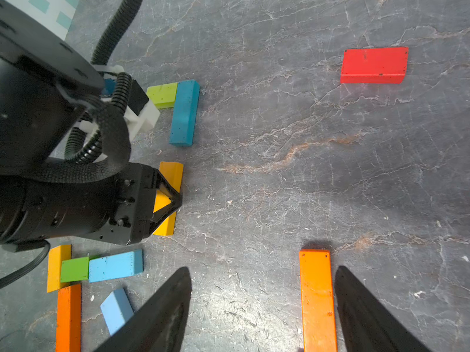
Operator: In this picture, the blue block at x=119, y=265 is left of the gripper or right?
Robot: left
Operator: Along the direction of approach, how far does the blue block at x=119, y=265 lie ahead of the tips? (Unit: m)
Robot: approximately 0.12 m
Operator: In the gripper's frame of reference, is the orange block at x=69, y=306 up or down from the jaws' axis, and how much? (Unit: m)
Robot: 0.20 m down
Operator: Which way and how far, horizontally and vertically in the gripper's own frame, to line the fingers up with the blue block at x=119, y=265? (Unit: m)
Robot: 0.20 m to the left, 0.14 m down
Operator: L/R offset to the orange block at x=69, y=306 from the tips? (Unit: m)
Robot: 0.28 m to the left
